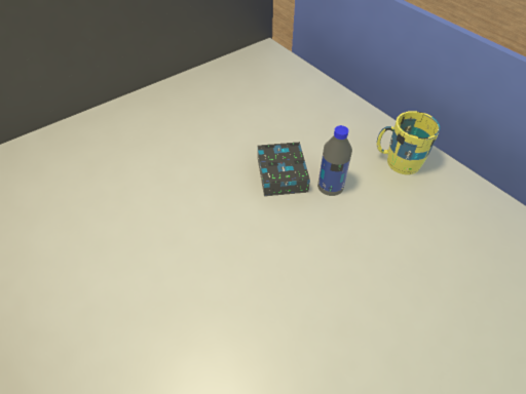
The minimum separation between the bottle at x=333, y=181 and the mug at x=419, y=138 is 116 millimeters.
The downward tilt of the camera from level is 50°.
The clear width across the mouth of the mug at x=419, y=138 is 91 millimeters.
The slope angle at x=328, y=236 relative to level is 0°.
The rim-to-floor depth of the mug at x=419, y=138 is 123 millimeters.
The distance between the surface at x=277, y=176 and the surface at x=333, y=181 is 126 millimeters.
